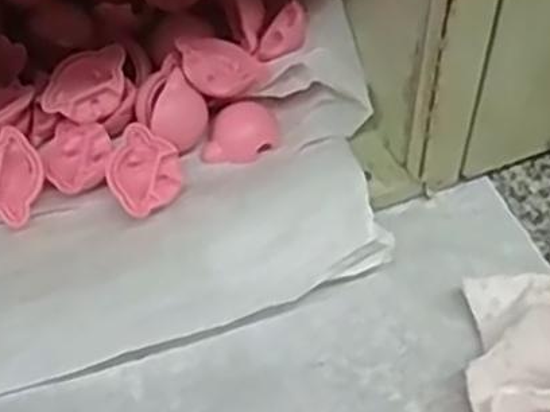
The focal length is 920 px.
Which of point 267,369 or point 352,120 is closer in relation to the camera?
point 267,369

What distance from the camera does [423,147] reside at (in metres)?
0.356

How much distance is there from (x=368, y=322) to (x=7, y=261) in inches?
5.41

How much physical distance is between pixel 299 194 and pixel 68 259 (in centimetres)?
9.2

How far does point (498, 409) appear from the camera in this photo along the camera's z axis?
30.2 cm

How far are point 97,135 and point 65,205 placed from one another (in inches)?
1.21

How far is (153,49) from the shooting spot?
0.384 meters

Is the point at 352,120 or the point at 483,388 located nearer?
the point at 483,388

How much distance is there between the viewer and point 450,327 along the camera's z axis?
0.344 m

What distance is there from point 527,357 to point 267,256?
0.320 ft

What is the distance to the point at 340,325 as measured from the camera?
348 millimetres

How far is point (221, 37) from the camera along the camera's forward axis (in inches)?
15.26

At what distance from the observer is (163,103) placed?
358 mm

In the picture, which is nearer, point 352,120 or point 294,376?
point 294,376

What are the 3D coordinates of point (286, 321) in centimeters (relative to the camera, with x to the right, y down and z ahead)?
(0.4, 4.3, 34.8)

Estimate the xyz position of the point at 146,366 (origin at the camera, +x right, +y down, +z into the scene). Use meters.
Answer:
(-0.047, 0.058, 0.333)

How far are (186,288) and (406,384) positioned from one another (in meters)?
0.085

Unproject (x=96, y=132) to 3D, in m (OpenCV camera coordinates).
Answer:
(-0.071, -0.029, 0.362)

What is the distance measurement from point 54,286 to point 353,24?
16.0 centimetres

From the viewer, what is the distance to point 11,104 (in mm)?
356

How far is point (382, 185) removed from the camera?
375 millimetres
